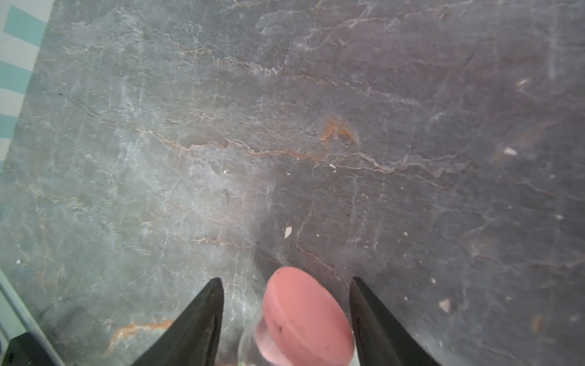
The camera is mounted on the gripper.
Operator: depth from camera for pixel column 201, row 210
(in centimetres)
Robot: Depth: 13.7 centimetres.
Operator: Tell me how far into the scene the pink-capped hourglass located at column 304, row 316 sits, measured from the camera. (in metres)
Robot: 0.076 metres.
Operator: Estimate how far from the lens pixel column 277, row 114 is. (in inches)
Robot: It's about 4.8 inches away.
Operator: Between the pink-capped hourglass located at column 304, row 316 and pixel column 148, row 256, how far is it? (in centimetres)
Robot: They're about 13.0 centimetres apart.
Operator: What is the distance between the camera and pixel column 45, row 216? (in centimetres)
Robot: Roughly 19.0 centimetres from the viewpoint.
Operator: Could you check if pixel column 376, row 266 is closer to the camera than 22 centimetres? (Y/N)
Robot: Y.
